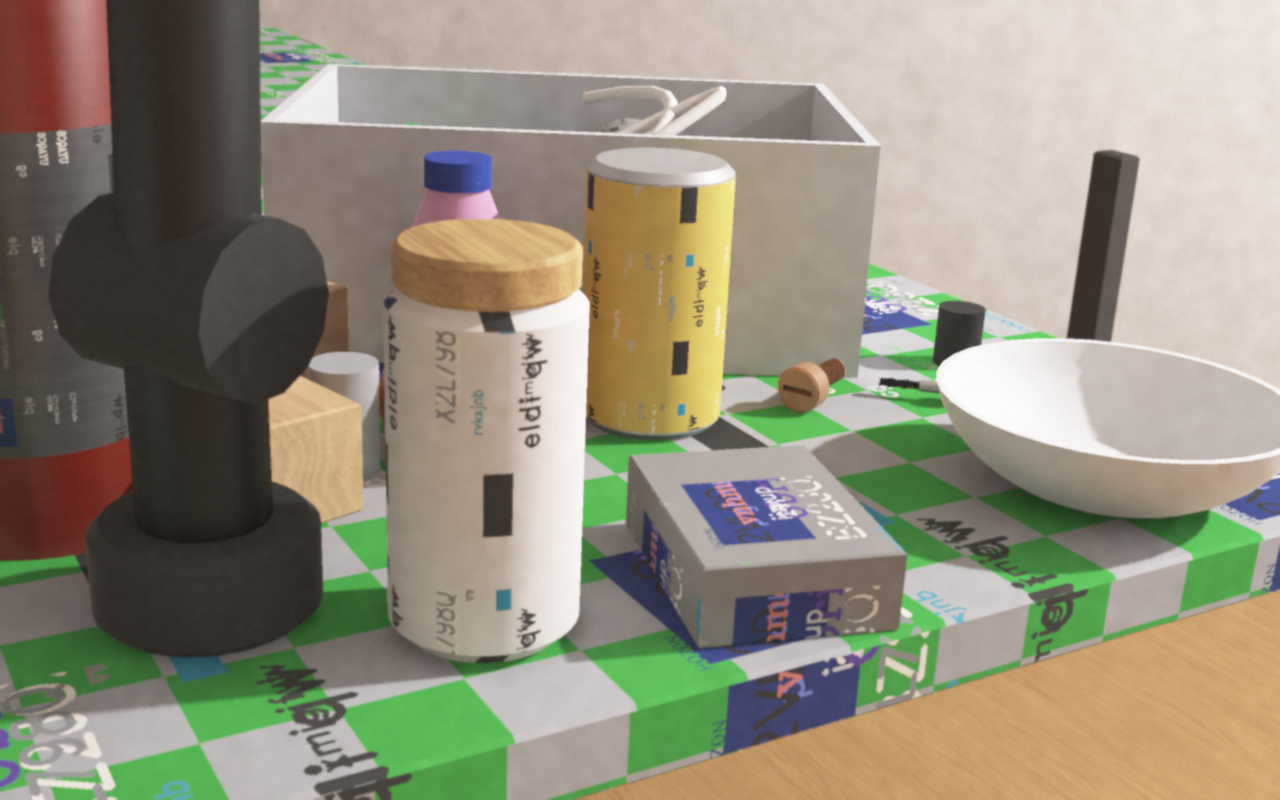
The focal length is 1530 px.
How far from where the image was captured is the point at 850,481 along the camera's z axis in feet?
2.150

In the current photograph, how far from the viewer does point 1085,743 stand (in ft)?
6.445

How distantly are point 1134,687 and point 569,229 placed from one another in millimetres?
1602

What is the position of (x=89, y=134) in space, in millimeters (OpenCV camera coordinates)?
(-187, -90, 518)

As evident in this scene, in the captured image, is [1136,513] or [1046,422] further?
[1046,422]

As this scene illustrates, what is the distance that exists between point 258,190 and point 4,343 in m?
0.120

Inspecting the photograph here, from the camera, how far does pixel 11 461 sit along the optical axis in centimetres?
53.9

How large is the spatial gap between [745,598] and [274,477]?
186mm

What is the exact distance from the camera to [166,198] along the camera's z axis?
0.455 meters

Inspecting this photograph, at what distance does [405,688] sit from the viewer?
481mm

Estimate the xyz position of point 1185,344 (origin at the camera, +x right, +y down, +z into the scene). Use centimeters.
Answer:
(104.5, -10.6, 292.3)

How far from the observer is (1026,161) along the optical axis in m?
2.875

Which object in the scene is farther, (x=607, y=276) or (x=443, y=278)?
(x=607, y=276)

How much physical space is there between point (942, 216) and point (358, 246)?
7.619 ft

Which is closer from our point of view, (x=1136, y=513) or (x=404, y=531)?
(x=404, y=531)

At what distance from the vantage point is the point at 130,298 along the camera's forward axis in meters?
0.460

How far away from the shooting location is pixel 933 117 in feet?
9.468
